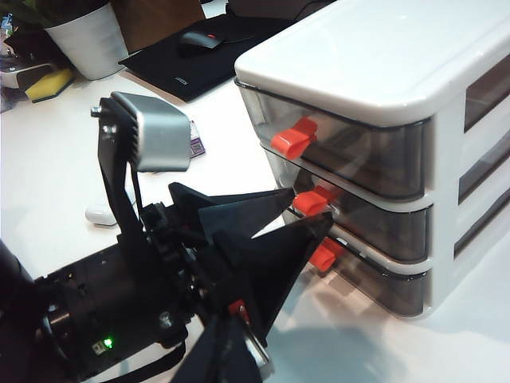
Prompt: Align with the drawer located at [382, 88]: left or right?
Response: Right

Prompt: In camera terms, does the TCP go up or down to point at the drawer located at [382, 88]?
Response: Up

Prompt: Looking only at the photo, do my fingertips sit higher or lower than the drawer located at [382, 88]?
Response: Lower

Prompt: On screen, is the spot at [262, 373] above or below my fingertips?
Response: Below

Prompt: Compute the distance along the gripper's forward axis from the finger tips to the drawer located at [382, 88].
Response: 3.7 inches

